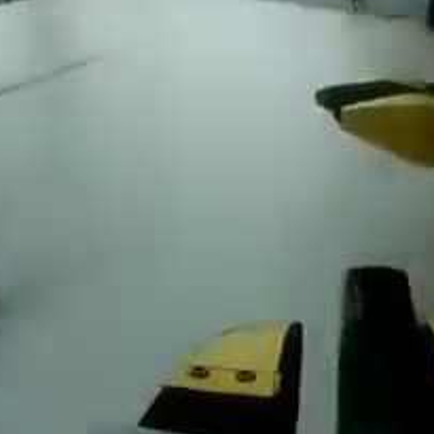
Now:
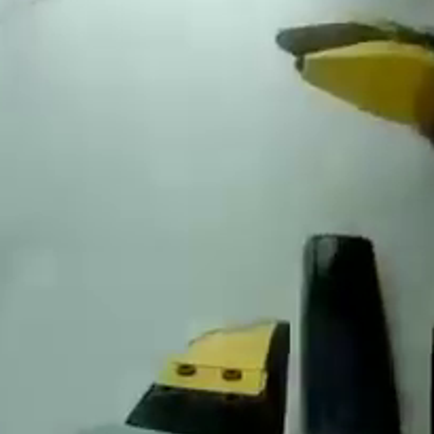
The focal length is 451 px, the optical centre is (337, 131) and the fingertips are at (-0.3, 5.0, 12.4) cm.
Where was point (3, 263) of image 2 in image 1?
[47, 288]
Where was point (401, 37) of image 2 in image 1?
[428, 90]
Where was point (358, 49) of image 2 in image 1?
[389, 100]
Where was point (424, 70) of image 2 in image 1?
out of view
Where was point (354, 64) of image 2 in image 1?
[384, 113]
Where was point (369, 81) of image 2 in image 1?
[399, 128]
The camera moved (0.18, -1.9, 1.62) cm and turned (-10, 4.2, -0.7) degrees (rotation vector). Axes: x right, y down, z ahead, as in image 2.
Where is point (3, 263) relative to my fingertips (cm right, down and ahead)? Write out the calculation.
Same point in image 1: (47, 288)
Lens distortion: significant, but it mostly cancels in the depth
Corrected for the turn = (47, 288) rotated by (10, -4.2, 0.7) degrees = (11, 206)
Shift in y = 206 - 263 = -57 px
Pixels from centre = 206 - 131 = 75 px
Depth = (focal length * move down - pixels from centre * move ahead) / shift = (451 * (-1.9) - 75 * 1.62) / (-57) = (-856.9 - 121.5) / (-57) = -978.4 / (-57) = 17.2 cm
Right of the camera ≈ -16.7 cm
Down from the camera ≈ 6.6 cm
From the fingertips = (right, down, depth) - fingertips = (-16.7, 6.6, 17.2) - (-0.3, 5.0, 12.4) = (-16.4, 1.6, 4.8) cm
Would the fingertips close on that exact spot? no
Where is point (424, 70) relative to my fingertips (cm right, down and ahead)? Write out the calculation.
Same point in image 1: out of view, so can't triangulate
Depth ≈ 16.2 cm
Right of the camera = (x - centre x) * depth / focal length = (424 - 337) * 16.2 / 451 = 3.1 cm
Down from the camera = (y - centre y) * depth / focal length = (70 - 131) * 16.2 / 451 = -2.2 cm
From the fingertips = (right, down, depth) - fingertips = (3.1, -2.2, 16.2) - (-0.3, 5.0, 12.4) = (3.4, -7.2, 3.8) cm
Would the fingertips close on that exact spot? no
